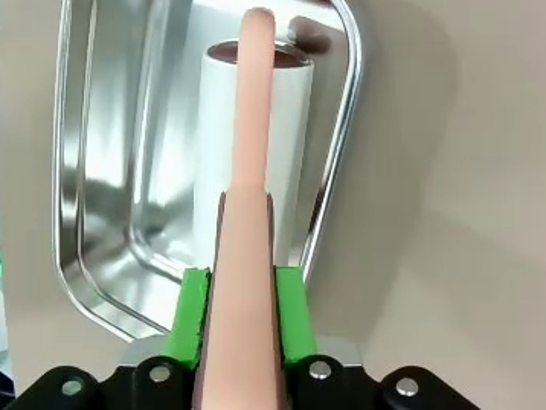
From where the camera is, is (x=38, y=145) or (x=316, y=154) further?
(x=38, y=145)

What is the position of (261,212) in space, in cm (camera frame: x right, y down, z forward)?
(-0.3, 0.2, 16.4)

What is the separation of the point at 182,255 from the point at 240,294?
0.166 meters

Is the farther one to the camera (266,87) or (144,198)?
(144,198)

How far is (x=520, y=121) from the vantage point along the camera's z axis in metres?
0.202

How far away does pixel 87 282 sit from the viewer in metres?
0.273

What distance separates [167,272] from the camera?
29.8 centimetres

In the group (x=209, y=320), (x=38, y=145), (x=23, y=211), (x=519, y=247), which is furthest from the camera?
(x=23, y=211)

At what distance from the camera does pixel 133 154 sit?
0.277 metres

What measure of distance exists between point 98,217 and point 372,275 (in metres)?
0.141

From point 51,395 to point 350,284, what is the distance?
17.8 cm

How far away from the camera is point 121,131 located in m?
0.266

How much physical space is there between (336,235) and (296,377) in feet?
0.469

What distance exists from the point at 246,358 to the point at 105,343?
0.892 ft

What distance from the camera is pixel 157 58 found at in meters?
0.259

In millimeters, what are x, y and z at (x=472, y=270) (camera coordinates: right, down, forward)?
(87, 30, 232)

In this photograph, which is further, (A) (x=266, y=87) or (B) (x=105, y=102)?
(B) (x=105, y=102)

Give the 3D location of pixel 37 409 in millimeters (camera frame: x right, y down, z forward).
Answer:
(-47, 42, 99)

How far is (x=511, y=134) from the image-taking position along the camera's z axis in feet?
0.674

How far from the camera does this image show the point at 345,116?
173 millimetres

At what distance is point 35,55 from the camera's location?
29.8 cm

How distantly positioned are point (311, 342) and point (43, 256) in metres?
0.283

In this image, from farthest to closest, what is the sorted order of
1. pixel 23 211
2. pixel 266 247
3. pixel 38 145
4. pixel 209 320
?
pixel 23 211 > pixel 38 145 > pixel 266 247 > pixel 209 320
